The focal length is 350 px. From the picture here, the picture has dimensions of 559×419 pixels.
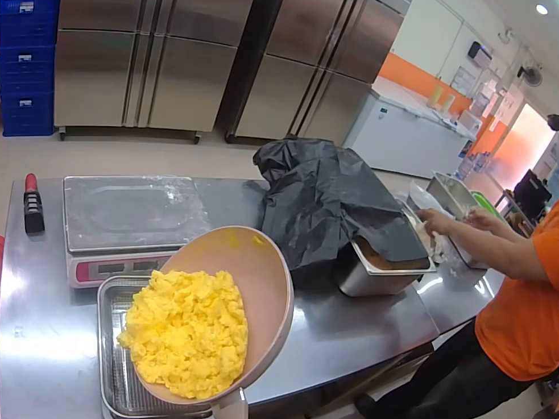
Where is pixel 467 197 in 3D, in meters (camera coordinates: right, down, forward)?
(1.093, -0.095, 1.813)

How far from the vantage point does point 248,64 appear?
2.42 meters

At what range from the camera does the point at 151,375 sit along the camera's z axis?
1.587 ft

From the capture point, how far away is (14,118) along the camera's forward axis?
6.450 feet

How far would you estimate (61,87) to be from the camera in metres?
1.94

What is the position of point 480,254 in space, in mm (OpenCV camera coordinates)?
(690, 123, 1040)

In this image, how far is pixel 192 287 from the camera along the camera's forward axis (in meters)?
0.62

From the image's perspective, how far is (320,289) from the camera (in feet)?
3.15

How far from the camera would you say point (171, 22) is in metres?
2.00

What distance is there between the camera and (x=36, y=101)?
1974 millimetres

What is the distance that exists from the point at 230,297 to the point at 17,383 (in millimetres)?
422

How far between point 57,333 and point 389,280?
864mm

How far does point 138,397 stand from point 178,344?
0.15 m

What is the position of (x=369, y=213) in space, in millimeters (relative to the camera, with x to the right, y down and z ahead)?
(281, 7, 1066)

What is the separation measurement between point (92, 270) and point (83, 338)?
0.459ft

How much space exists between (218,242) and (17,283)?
17.29 inches

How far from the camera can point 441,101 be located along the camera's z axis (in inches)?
184.49

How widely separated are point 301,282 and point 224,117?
6.719ft
